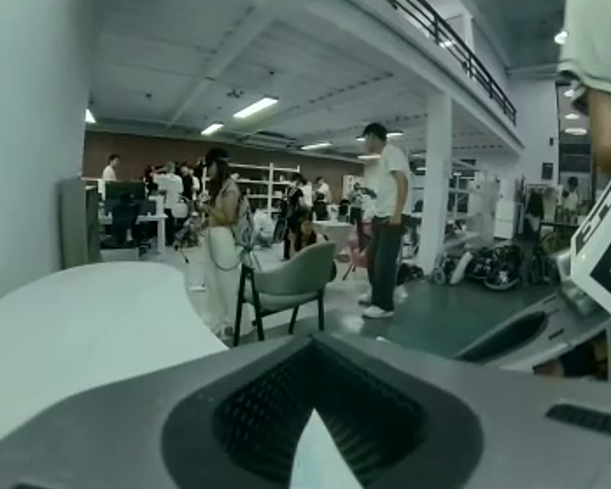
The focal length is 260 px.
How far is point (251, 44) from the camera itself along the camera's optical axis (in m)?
2.294

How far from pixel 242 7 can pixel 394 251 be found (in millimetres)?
2497

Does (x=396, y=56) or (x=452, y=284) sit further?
(x=452, y=284)

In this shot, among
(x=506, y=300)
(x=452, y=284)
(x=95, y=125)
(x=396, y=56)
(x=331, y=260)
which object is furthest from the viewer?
(x=95, y=125)

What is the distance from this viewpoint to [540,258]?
9.050 ft

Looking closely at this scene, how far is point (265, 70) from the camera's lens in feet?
9.598

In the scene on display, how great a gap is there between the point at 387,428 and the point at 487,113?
5.499 m

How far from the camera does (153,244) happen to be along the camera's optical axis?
4.335 metres

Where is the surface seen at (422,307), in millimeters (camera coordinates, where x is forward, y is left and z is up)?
(2446, -1126, -632)

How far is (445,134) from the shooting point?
288.9 centimetres

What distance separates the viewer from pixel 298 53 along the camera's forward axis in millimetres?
2499

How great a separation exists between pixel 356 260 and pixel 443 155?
186.7 centimetres

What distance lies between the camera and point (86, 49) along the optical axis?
1175 mm

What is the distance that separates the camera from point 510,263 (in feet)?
9.788

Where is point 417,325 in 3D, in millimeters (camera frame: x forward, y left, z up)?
(2101, -923, -689)

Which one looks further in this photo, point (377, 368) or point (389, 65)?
point (389, 65)

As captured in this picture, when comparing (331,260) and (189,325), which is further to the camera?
(331,260)

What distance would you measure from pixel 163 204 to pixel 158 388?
15.427ft

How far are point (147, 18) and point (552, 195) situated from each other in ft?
25.102

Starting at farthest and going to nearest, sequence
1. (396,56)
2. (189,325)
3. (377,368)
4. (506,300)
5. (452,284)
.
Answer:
(452,284)
(506,300)
(396,56)
(189,325)
(377,368)

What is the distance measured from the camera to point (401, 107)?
13.343ft

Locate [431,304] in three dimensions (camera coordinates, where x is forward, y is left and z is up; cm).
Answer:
(252.2, -125.7, -62.4)

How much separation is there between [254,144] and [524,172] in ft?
21.202
